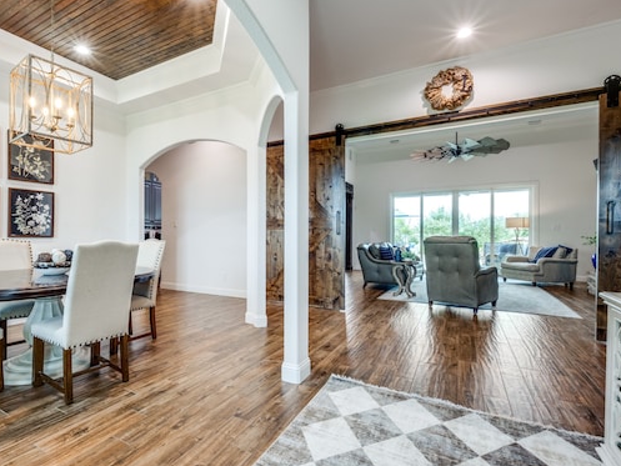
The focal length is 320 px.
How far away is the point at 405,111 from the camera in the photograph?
4391mm

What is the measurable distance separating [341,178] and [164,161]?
3.59 metres

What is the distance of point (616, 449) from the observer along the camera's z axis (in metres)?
1.52

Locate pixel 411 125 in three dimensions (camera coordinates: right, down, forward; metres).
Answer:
(1.28, -1.39, 4.31)

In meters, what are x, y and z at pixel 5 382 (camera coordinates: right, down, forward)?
(-2.20, 1.08, 2.08)

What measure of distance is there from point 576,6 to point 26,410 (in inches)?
221

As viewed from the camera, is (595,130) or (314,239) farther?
(595,130)

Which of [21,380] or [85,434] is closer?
[85,434]

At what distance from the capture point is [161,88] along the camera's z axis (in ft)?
13.1

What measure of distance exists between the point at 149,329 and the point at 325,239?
258 cm

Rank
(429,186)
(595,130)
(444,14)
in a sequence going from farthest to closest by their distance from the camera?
(429,186) → (595,130) → (444,14)

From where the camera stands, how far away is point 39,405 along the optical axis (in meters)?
1.85

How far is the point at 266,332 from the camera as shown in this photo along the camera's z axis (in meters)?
3.48

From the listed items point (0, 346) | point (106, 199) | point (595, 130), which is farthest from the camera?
point (595, 130)

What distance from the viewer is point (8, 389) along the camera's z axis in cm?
201

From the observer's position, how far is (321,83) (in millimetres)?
4702

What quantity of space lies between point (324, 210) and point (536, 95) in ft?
9.01

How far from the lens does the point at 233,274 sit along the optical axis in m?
5.29

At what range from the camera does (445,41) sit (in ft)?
12.6

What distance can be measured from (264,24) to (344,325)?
3114 mm

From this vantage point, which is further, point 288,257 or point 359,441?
point 288,257

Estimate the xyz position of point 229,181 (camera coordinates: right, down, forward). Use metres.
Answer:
(-1.42, -0.88, 5.38)

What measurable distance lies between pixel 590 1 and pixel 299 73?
9.90 ft
